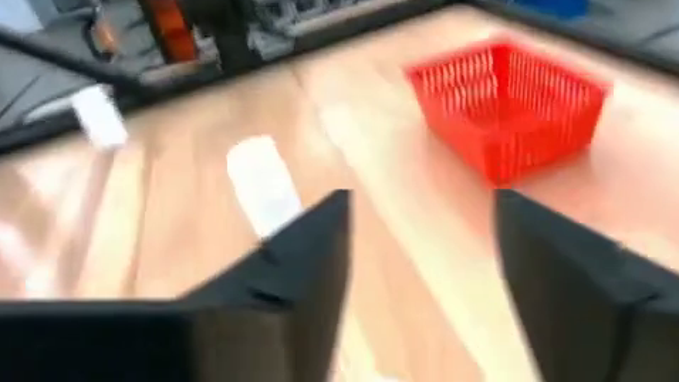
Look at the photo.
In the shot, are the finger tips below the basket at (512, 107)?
Yes
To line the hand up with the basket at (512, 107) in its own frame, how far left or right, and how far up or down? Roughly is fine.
0.12 metres right and 0.08 metres down
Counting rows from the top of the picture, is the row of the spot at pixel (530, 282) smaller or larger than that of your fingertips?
Larger
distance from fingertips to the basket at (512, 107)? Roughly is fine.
Around 0.35 metres
